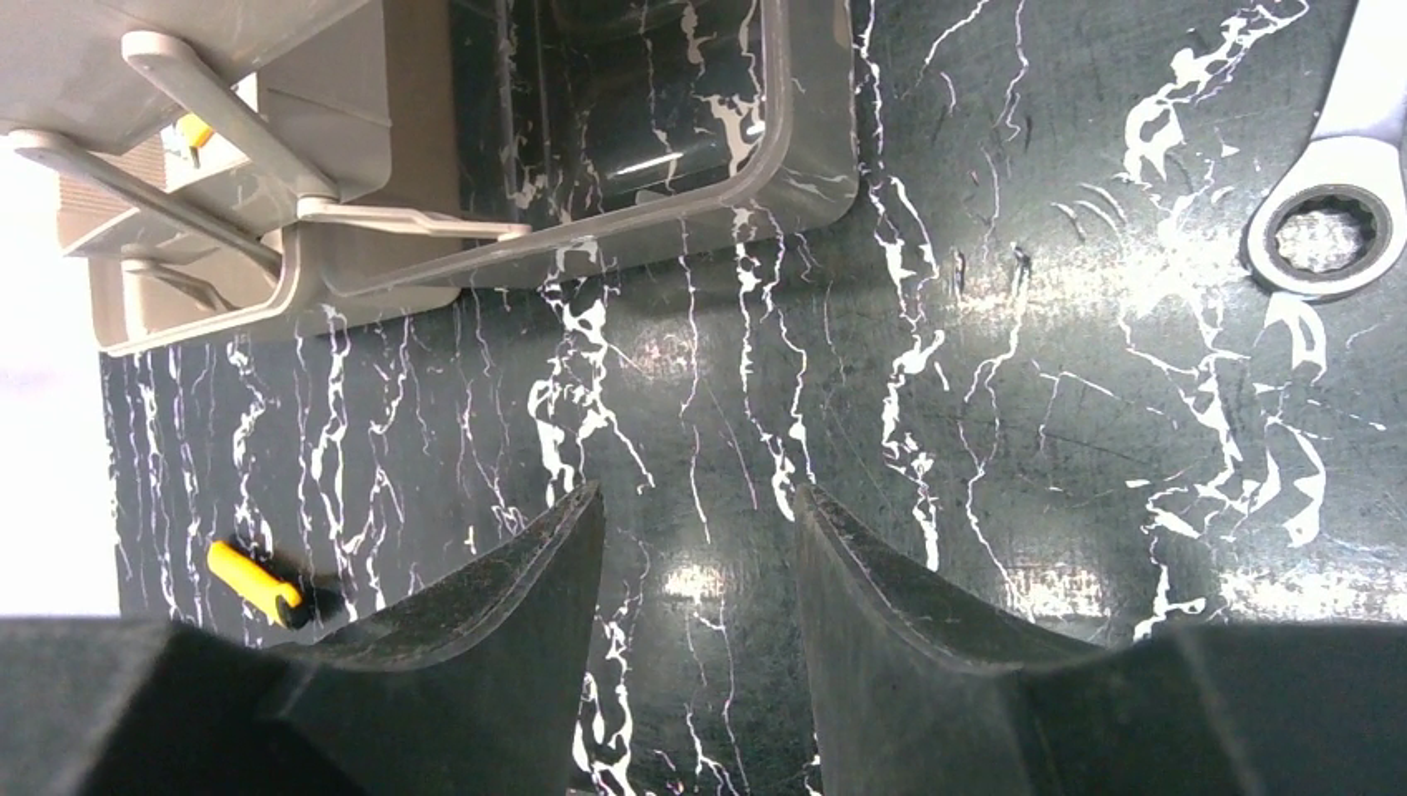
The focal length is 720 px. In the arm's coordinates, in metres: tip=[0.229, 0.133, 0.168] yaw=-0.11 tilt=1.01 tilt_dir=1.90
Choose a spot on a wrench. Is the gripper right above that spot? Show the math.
Wrench: at (1346, 166)
Going straight down, the gripper lands at: (901, 450)
Gap right in the picture ≈ 0.131 m
Gap up in the picture ≈ 0.085 m
Picture right, in the arm's axes = (cos(yaw), sin(yaw)) = (cos(-0.11), sin(-0.11)) = (0.994, -0.110)
Picture up, in the arm's axes = (-sin(yaw), cos(yaw)) = (0.110, 0.994)
Move = gap right · picture right + gap up · picture up = 0.131 · (0.994, -0.110) + 0.085 · (0.110, 0.994) = (0.140, 0.070) m
New position = tip + move = (0.229, 0.133) + (0.140, 0.070) = (0.369, 0.203) m
Distance to move = √(0.140² + 0.070²) = 0.157 m
Lined up (within 0.02 m)? 0.157 ≥ 0.02, so no
